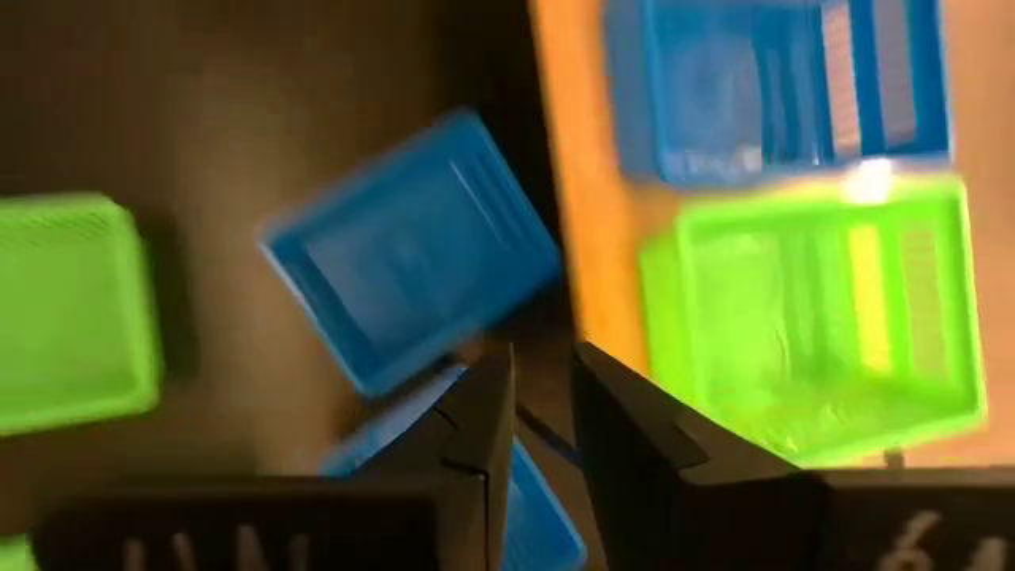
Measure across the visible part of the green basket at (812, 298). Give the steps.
True span: about 15.0 cm
Edges: (649, 346), (974, 307)
Span in pixels = sqrt((974 - 649)^2 + (346 - 307)^2) = 327 px
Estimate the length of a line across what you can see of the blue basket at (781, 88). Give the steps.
True span: about 15.3 cm
Edges: (612, 93), (947, 93)
Span in pixels = 947 - 612 = 335 px
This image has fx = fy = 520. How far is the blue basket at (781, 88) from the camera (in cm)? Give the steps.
Distance from the camera = focal length * true span / span in pixels = 520 * 15.3 / 335 = 23.7 cm
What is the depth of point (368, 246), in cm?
35.5
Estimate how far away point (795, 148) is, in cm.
26.3
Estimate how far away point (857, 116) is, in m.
0.256
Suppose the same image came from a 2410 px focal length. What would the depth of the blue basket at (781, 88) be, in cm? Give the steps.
Distance from the camera = focal length * true span / span in pixels = 2410 * 15.3 / 335 = 110.1 cm
